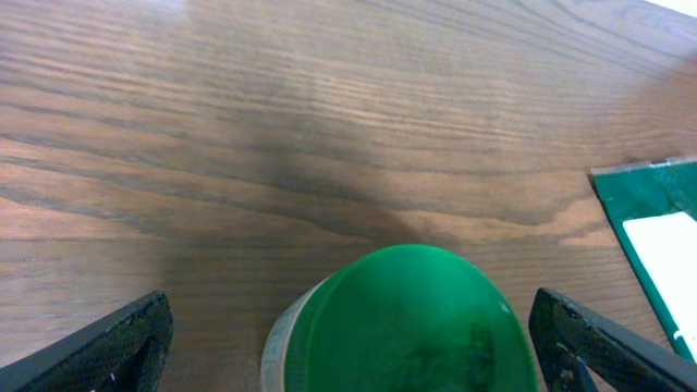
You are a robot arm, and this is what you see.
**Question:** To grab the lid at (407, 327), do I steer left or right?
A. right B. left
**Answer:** A

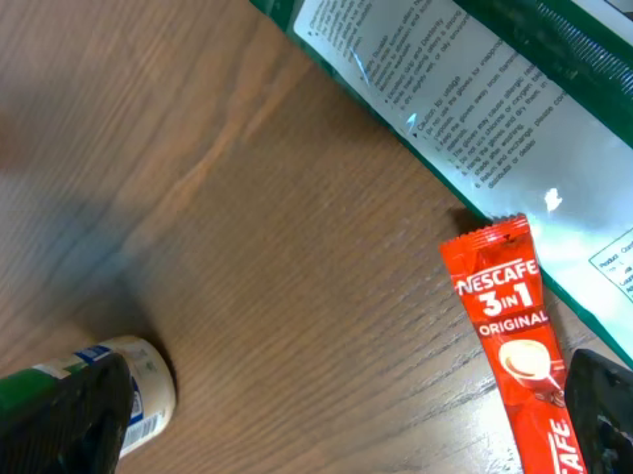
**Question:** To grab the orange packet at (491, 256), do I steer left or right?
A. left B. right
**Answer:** B

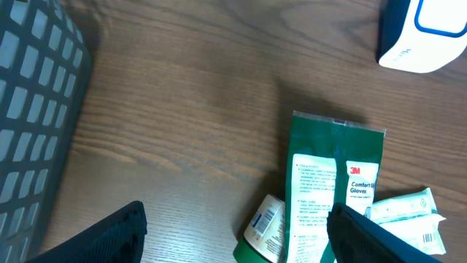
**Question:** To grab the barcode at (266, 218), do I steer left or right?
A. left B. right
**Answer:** B

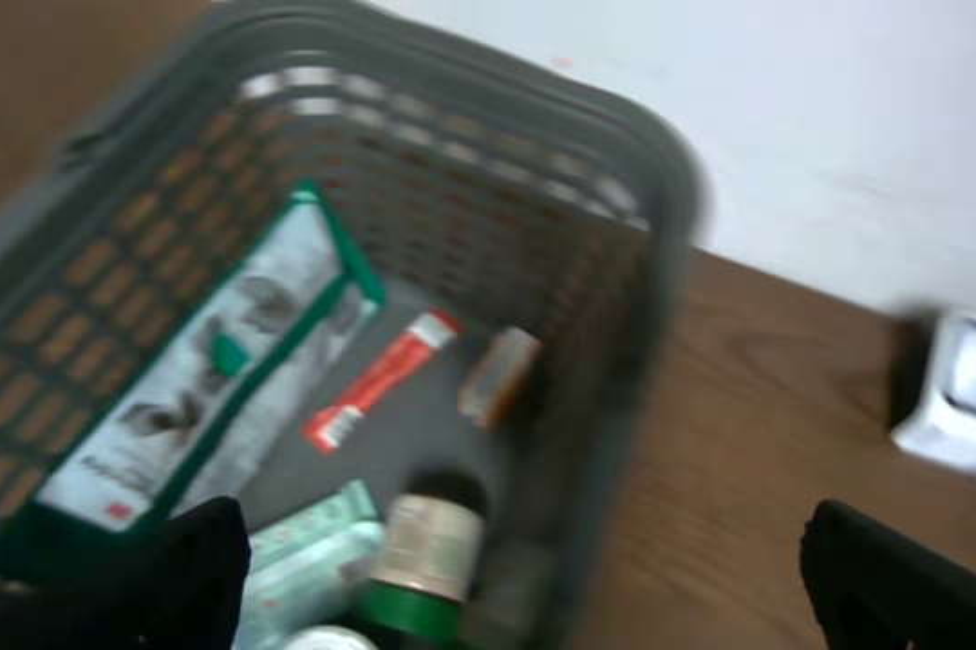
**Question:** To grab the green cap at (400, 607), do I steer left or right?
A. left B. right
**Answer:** A

